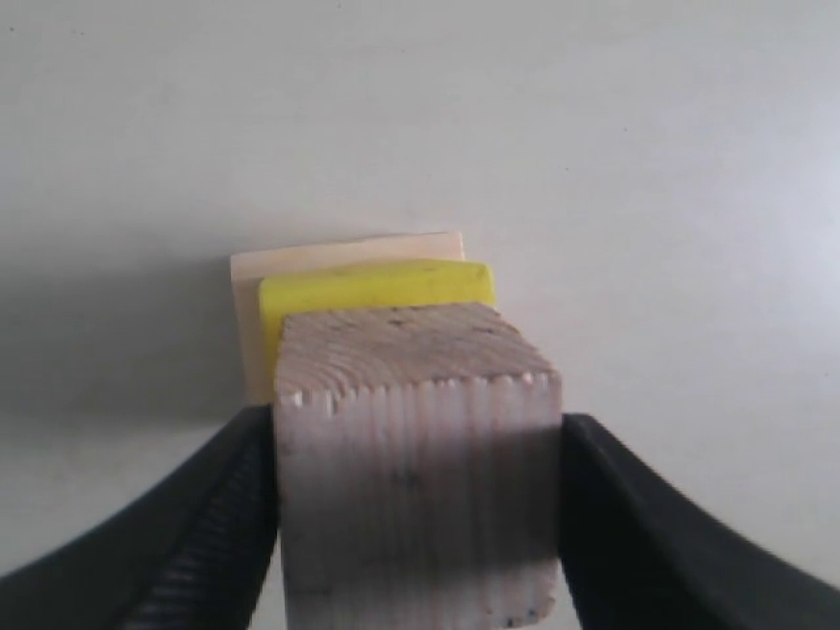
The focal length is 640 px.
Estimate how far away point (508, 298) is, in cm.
31.9
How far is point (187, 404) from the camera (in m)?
0.287
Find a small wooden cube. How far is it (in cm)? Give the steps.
Location: (418, 414)
Endpoints: (278, 467), (558, 467)
Apparent size = 558 − 278 = 280 px
Real size ≈ 4.6 cm
Distance = focal length × real size / apparent size = 640 × 4.6 / 280 = 10.5 cm
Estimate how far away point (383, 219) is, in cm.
30.2
